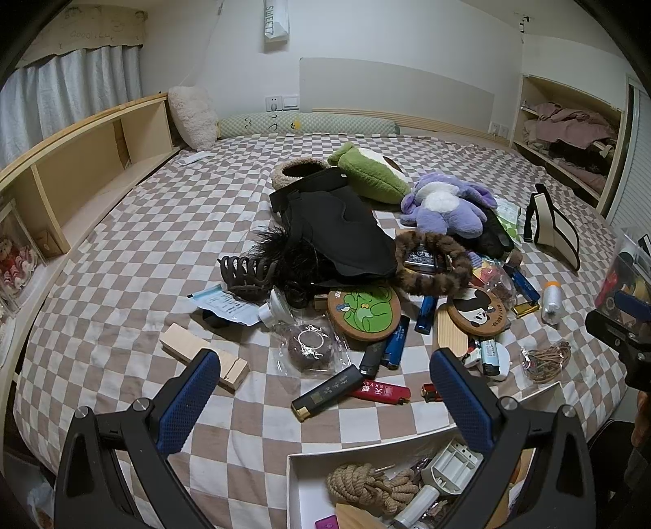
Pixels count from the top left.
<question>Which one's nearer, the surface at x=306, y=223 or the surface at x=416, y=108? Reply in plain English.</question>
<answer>The nearer to the camera, of the surface at x=306, y=223 and the surface at x=416, y=108, is the surface at x=306, y=223.</answer>
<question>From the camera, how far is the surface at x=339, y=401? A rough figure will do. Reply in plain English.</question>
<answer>The z-distance from the camera to the surface at x=339, y=401 is 244 mm.</answer>
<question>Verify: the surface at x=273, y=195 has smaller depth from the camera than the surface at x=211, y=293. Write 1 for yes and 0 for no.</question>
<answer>0</answer>
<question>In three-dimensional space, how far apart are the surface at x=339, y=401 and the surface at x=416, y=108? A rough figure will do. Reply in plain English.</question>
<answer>A straight line from the surface at x=339, y=401 to the surface at x=416, y=108 would be 1438 mm long.</answer>
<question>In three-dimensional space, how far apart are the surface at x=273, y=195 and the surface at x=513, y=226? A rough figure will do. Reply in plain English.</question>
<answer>The actual distance between the surface at x=273, y=195 and the surface at x=513, y=226 is close to 544 mm.</answer>
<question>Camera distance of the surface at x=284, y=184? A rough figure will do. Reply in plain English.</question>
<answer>In camera coordinates, the surface at x=284, y=184 has a depth of 457 mm.</answer>
